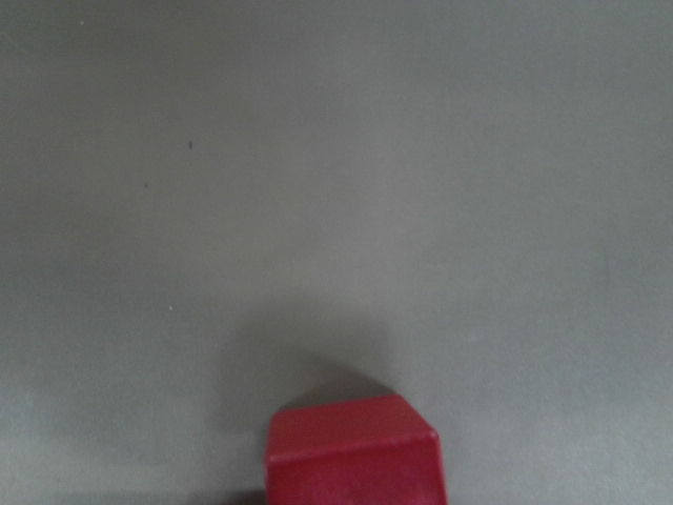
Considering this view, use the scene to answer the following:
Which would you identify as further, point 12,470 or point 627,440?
point 627,440

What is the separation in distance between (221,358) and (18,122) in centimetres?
11.6

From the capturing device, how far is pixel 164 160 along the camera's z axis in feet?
0.608

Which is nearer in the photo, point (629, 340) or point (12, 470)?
point (12, 470)

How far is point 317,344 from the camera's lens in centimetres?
18.7

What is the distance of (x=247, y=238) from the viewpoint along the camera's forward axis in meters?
0.187

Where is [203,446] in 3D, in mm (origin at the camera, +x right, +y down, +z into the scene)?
(-49, 71, 181)

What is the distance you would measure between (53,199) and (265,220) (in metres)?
0.078

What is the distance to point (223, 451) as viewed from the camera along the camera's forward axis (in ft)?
0.594

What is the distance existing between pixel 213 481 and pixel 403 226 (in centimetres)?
11.9

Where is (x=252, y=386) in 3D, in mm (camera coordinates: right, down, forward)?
(-32, 49, 183)

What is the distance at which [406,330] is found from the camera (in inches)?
7.48

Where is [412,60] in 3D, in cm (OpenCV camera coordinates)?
(3.0, -7.8, 19.7)

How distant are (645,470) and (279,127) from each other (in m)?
0.200

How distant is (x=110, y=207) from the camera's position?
18.2cm

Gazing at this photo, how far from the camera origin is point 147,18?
0.188 meters

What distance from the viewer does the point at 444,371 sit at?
19.0 cm

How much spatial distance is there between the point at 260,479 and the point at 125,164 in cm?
12.8

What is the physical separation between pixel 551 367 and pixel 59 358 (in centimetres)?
18.7

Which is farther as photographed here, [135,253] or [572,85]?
[572,85]

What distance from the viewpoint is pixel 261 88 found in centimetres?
19.0
